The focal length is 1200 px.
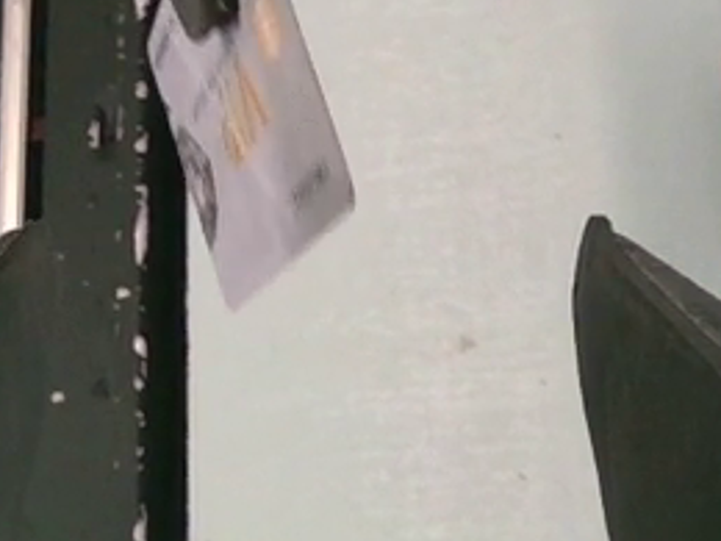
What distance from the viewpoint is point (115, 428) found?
366 millimetres

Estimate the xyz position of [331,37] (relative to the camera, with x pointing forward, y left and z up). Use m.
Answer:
(0.353, 0.009, 0.070)

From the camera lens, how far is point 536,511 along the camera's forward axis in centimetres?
31.3

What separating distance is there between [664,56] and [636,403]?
208mm

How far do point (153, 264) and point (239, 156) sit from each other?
18.9 centimetres

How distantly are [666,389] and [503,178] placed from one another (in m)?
0.217

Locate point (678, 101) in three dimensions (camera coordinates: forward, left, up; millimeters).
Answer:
(308, -82, 44)

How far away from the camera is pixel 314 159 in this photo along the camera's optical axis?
6.21 inches

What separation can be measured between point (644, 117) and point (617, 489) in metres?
0.196

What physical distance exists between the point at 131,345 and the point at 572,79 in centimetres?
15.4

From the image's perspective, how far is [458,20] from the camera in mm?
336

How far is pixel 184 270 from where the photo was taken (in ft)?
1.199

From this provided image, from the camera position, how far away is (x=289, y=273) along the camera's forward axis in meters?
0.349

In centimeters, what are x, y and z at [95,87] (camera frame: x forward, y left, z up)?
(38.5, 8.7, 6.0)

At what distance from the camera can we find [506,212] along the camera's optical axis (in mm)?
325

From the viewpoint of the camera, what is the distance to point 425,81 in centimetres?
33.8

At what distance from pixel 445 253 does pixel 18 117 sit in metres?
0.158

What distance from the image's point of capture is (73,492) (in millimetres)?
369
